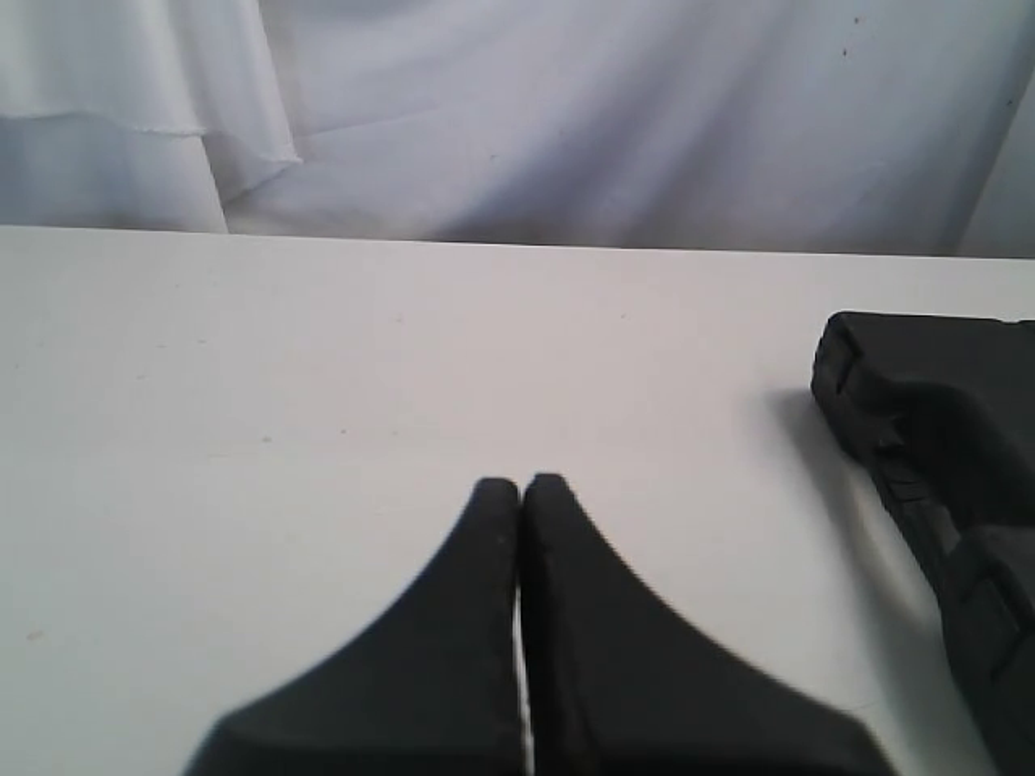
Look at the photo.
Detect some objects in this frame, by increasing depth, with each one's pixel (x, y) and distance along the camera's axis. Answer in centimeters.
1. black plastic case: [940, 413], 40.5 cm
2. white curtain: [768, 125], 81.4 cm

